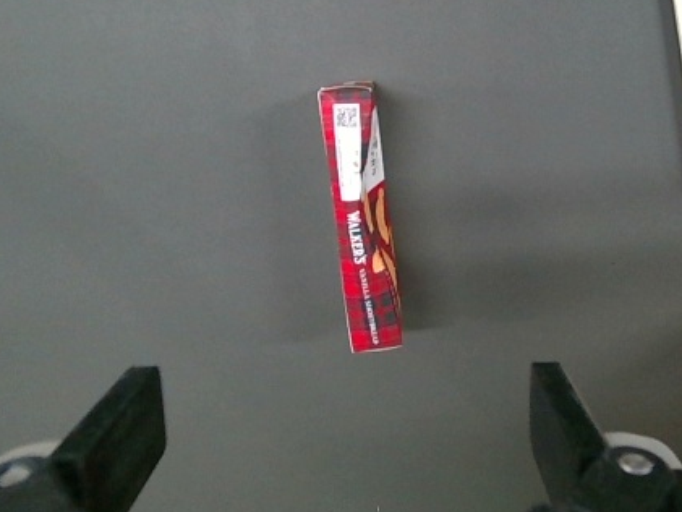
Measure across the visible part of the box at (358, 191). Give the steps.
Actual size ≈ 21.1 cm
Endpoints: (345, 85), (379, 348)
Size in pixels = √((379 − 345)² + (348 − 85)²) = 265 px
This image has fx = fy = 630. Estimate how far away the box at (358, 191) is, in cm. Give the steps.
Depth = focal length × actual size ÷ size in pixels = 630 × 21.1 ÷ 265 = 50.2 cm
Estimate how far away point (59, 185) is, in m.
0.584
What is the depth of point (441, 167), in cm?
58.0
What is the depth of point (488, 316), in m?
0.603
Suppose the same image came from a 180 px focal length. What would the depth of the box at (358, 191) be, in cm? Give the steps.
Depth = focal length × actual size ÷ size in pixels = 180 × 21.1 ÷ 265 = 14.3 cm
